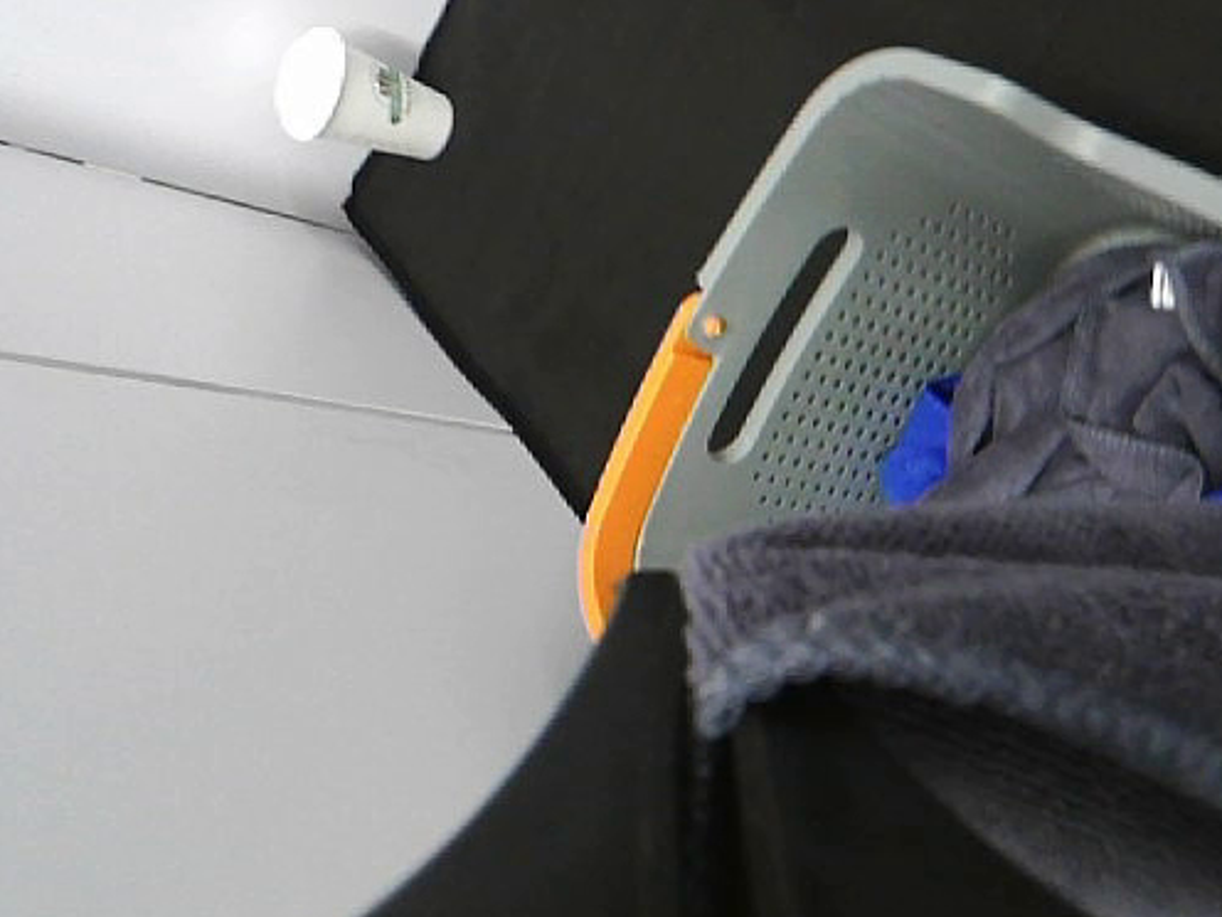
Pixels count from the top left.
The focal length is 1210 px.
Q: Which of the white cylinder and the grey perforated basket is at the front, depth-wise?
A: The grey perforated basket is nearer.
Q: How wide is the white cylinder, so I know how far to open the claw? No need to be exact.
A: About 75 mm.
Q: Okay, and how long is the white cylinder? No need to be exact.
A: Approximately 142 mm.
Q: Between the white cylinder at x=356, y=89 and the dark grey cloth at x=1156, y=380, how far is it? No need to be exact.
A: They're about 701 mm apart.
